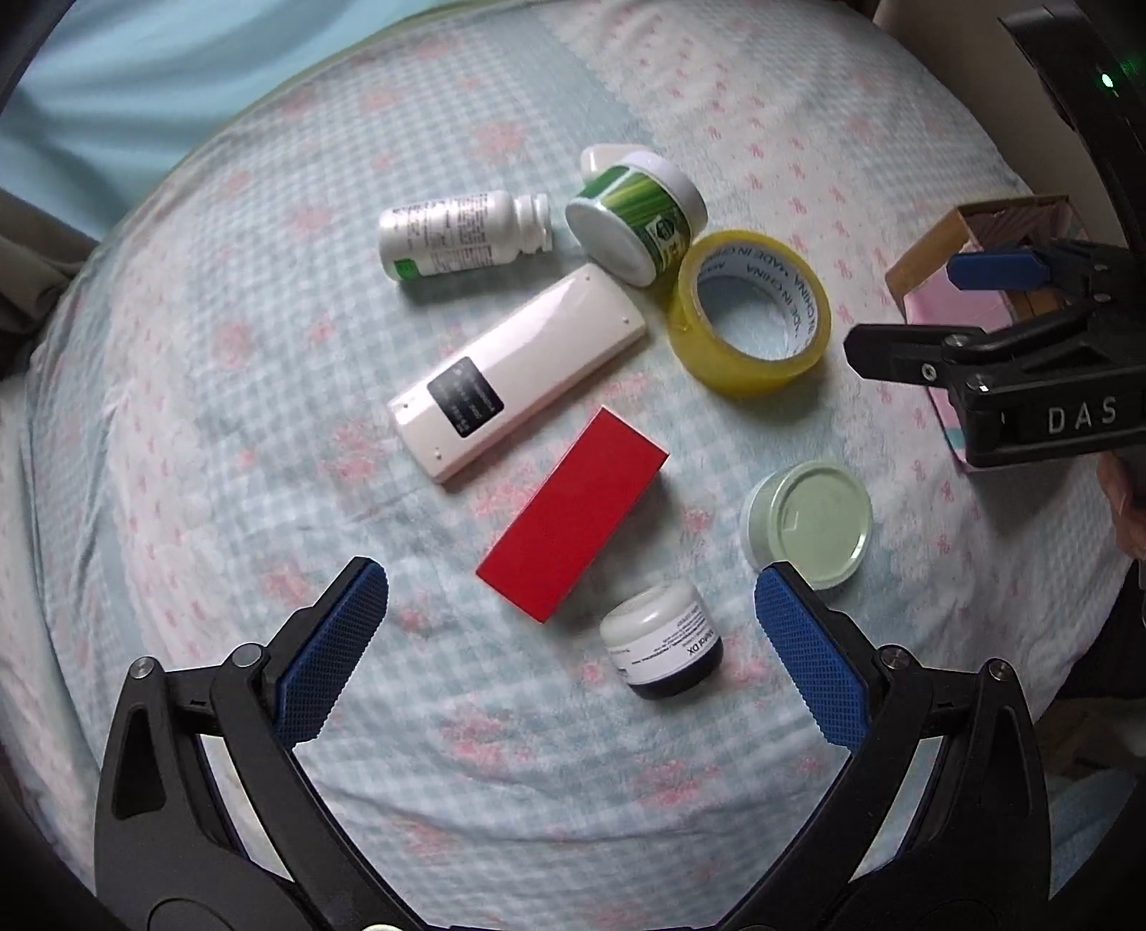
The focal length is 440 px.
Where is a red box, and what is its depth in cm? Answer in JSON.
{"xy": [610, 463], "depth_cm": 20.4}
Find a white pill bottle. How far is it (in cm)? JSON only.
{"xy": [475, 230], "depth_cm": 22.8}
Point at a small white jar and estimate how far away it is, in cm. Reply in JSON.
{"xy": [662, 642], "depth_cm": 18.4}
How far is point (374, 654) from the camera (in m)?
0.225
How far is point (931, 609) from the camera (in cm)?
21.3
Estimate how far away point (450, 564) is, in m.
0.235
